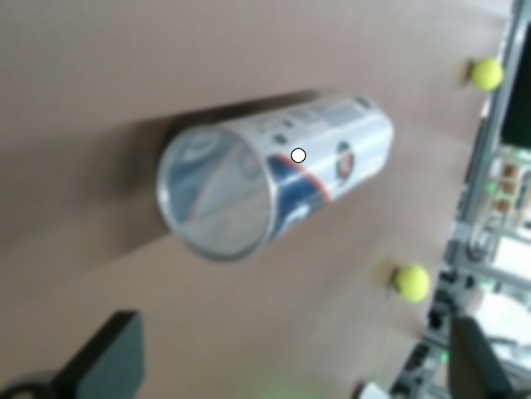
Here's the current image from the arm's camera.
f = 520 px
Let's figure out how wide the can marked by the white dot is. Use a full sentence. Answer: A gripper closing on the can marked by the white dot needs an opening of about 69 mm.
